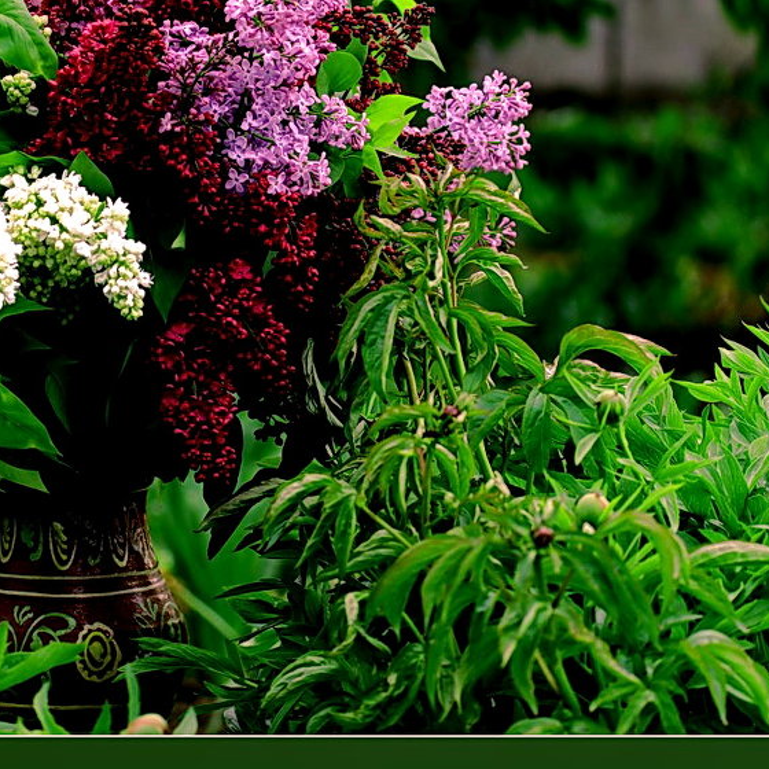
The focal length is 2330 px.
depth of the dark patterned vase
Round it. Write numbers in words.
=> Five feet.
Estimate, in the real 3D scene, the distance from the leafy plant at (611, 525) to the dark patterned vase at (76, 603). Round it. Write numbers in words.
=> One foot.
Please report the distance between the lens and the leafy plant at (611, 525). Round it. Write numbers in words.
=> Four feet.
